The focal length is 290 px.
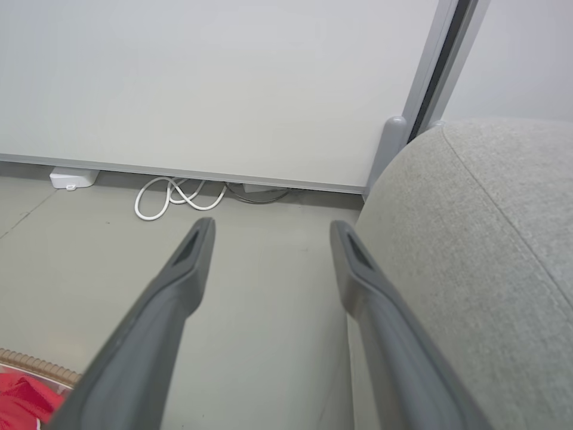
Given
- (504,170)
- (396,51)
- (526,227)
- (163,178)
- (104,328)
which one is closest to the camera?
(526,227)

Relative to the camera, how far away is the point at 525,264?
14.4 cm

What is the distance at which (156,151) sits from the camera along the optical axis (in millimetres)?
611

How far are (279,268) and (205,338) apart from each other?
0.182 m

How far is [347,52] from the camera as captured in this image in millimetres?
481

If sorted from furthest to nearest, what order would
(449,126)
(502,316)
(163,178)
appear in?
(163,178), (449,126), (502,316)

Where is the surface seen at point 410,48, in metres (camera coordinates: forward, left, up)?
(0.473, -0.200, 0.270)

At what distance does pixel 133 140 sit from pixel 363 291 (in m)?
0.644

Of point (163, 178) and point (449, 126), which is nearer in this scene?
point (449, 126)

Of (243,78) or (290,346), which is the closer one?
(290,346)

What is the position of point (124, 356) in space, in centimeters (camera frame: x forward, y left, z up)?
(5.9, 3.4, -2.9)

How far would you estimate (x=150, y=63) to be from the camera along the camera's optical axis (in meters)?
0.497

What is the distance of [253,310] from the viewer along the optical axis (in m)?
0.480

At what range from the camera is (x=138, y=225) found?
60.1 cm

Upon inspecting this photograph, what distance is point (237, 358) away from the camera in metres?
0.418

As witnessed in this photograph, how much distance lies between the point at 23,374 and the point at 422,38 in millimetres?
657

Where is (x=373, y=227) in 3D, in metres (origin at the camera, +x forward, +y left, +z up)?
(0.308, -0.089, -0.013)

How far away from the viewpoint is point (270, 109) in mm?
546

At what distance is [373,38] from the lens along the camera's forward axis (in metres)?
0.466

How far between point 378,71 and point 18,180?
85.5 cm

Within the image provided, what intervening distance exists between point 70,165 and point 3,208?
16.8 centimetres

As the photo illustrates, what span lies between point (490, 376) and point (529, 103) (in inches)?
22.86

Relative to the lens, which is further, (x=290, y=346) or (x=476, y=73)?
(x=476, y=73)
